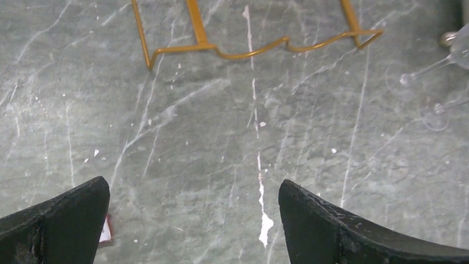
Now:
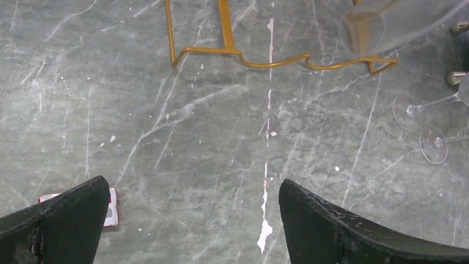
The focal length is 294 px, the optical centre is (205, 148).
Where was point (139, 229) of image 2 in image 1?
[135, 240]
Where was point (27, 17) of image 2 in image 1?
out of view
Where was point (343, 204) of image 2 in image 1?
[344, 187]
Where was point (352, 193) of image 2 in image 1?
[353, 173]
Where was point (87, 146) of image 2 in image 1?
[71, 163]
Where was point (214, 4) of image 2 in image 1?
[184, 0]
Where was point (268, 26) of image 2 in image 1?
[244, 14]
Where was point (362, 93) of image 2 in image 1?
[352, 69]
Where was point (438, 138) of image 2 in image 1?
[437, 104]
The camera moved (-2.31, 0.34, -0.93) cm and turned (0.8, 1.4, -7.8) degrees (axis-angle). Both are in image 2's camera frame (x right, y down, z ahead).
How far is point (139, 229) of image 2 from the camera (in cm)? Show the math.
Same point in image 1: (135, 240)
Lens distortion: small
Without the rotation = (135, 240) rotated by (-0.8, -1.4, 7.8) degrees = (115, 234)
Parallax in x = 115 - 139 = -24 px
Pixels from centre = 115 - 205 = -90 px
Depth = (focal length * move right - pixels from centre * move ahead) / parallax = (294 * (-2.31) - (-90) * (-0.93)) / (-24) = (-679.14 - 83.7) / (-24) = -762.84 / (-24) = 31.8 cm
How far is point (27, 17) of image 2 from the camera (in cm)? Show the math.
Same point in image 1: out of view, so can't triangulate
Depth by eye: about 30.9 cm
